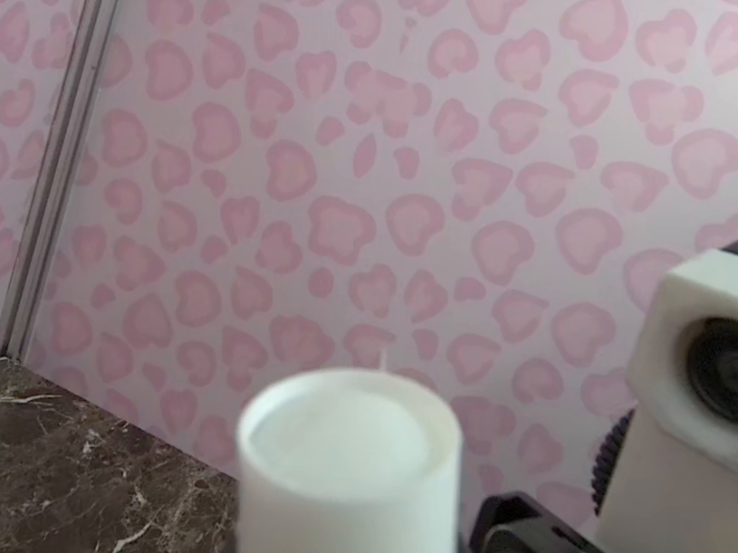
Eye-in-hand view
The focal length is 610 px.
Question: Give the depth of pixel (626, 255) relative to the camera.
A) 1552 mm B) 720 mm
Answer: B

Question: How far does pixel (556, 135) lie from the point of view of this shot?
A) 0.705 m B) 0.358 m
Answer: A

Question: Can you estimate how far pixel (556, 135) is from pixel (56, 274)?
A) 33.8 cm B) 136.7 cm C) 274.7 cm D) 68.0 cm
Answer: D

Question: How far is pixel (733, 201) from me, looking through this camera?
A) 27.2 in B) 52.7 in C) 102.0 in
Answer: A

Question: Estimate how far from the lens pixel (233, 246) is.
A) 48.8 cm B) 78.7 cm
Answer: B

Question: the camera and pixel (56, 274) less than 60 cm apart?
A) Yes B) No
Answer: B

